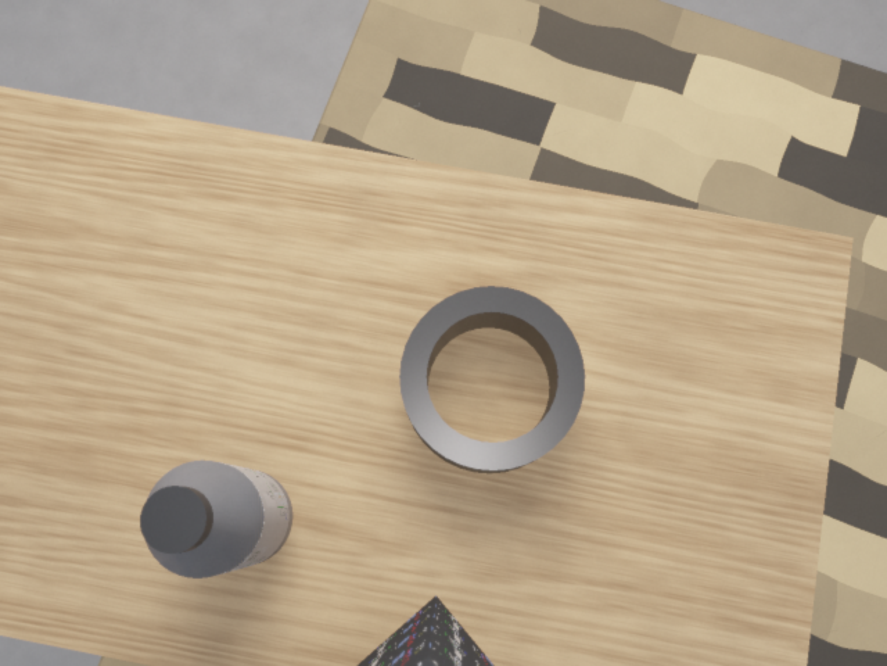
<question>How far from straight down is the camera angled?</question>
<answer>11 deg</answer>
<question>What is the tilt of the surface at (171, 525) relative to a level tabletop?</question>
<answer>0 deg</answer>
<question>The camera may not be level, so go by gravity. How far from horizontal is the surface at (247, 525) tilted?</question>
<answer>62 deg</answer>
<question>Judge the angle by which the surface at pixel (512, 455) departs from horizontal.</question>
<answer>0 deg</answer>
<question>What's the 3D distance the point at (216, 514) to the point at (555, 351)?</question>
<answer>21.2cm</answer>
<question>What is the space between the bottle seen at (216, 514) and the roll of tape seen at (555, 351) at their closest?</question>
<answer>8.7cm</answer>
